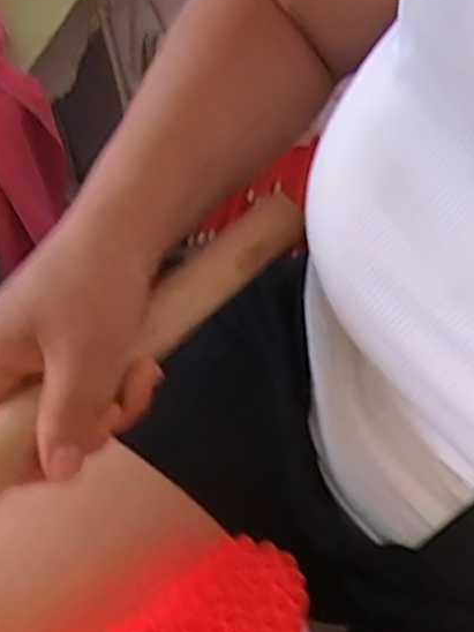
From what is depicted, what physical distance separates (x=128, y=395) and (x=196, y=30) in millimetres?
205

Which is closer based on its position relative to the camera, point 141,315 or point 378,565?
point 141,315

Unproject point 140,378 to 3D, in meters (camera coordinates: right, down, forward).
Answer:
(-0.044, 0.029, 0.340)

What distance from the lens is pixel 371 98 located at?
32.7 cm

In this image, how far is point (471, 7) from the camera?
25.9 centimetres

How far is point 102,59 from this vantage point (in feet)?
2.60

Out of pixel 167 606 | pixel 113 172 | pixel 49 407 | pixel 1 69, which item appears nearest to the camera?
pixel 49 407

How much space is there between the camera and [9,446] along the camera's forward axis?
304mm

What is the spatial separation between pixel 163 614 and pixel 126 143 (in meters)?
0.22

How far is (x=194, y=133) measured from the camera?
386 mm

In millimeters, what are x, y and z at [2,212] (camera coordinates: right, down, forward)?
(-172, -75, 561)

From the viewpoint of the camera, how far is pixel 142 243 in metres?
0.34

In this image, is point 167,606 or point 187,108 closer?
point 167,606

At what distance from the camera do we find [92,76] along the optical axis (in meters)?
0.79

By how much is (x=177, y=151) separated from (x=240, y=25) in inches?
3.35

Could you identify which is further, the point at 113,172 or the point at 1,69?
the point at 1,69

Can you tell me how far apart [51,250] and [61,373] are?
0.06 m

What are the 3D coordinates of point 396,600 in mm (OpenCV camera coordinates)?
(81, 145, 379)

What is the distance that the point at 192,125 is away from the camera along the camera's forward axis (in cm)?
38.8

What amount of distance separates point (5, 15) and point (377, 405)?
16.88 inches

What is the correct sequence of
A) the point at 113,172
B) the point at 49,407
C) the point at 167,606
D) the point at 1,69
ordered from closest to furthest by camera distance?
the point at 49,407 → the point at 167,606 → the point at 113,172 → the point at 1,69

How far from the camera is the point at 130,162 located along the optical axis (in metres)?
0.37

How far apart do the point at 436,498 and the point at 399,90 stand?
18.5cm
